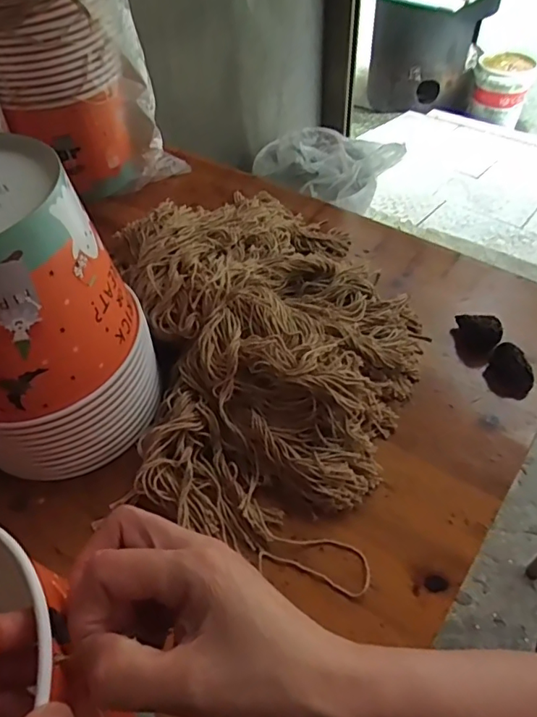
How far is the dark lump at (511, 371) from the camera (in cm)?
46.2
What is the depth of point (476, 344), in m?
0.470
